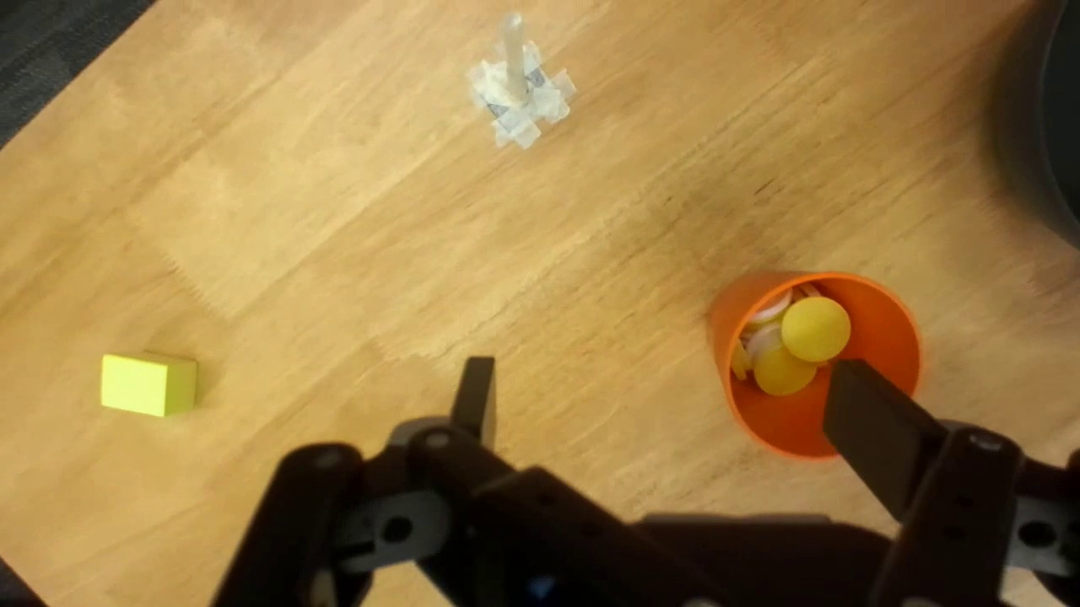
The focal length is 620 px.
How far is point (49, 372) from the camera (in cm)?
35.5
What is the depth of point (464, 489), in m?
0.100
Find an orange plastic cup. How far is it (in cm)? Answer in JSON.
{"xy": [778, 418], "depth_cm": 28.0}
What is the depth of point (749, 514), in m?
0.347
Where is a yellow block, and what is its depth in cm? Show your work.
Position in the image: (148, 380)
Endpoints: (145, 413), (150, 354)
Apparent size = √((150 - 145)² + (413 - 354)²) = 59 px
Physical size ≈ 3.1 cm
Depth = focal length × physical size / apparent size = 620 × 3.1 / 59 = 32.6 cm
